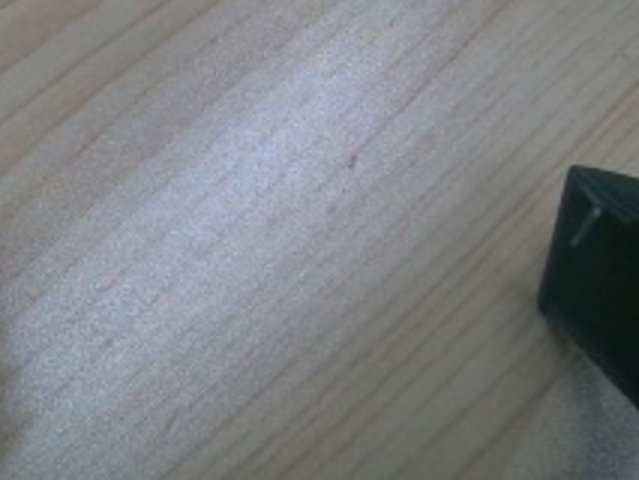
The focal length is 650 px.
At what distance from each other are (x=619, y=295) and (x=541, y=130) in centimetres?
4.6

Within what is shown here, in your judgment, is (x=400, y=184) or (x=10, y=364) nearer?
(x=10, y=364)

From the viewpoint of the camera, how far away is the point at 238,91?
0.368 ft

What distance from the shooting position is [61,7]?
0.112 m

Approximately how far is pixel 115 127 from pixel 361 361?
5.5 centimetres

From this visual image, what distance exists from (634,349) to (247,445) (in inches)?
1.95

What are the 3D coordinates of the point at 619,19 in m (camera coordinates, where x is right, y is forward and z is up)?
(0.056, 0.132, 0.042)

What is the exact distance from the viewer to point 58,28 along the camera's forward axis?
0.362ft

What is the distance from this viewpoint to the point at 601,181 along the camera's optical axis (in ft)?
0.278

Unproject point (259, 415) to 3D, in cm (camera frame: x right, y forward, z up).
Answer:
(-0.9, 9.4, -2.5)

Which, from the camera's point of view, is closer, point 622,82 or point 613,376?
point 613,376

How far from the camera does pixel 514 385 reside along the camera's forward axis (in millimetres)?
103

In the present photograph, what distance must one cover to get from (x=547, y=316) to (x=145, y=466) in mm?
64

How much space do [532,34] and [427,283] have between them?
0.054m

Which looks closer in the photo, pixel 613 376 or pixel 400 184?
pixel 613 376

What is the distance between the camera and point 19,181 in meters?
0.099

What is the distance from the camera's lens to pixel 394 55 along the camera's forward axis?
0.120 m

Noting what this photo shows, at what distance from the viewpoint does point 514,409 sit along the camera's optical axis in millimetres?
102

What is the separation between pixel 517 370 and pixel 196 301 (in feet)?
0.160

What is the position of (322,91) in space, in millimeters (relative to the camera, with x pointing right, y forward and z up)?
(0, 115, 26)

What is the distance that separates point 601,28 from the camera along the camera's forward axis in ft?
0.427
